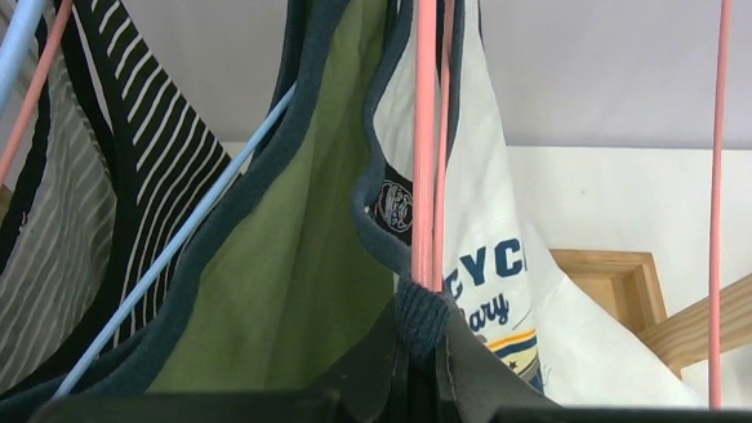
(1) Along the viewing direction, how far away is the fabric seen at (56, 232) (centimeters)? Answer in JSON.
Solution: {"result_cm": 24.8}
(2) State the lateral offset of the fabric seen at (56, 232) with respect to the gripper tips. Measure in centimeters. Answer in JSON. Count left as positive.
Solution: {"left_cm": 18.2}
